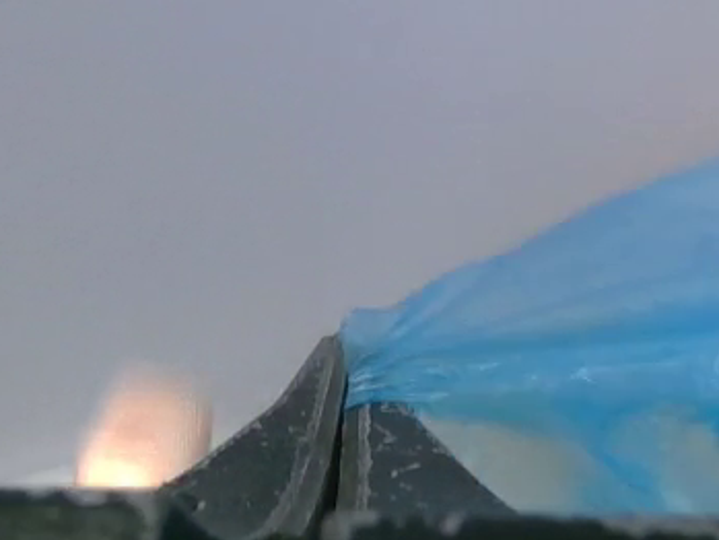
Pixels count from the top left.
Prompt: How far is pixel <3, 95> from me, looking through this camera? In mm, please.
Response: roughly 334 millimetres

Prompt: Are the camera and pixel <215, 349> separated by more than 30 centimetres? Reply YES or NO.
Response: YES

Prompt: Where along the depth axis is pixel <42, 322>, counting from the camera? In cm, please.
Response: roughly 45.2 centimetres

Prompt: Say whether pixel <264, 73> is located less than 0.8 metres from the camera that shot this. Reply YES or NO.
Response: YES

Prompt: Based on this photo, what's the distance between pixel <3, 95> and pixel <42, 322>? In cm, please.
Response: roughly 15.8 centimetres

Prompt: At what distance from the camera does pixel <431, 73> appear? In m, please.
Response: roughly 0.400 metres

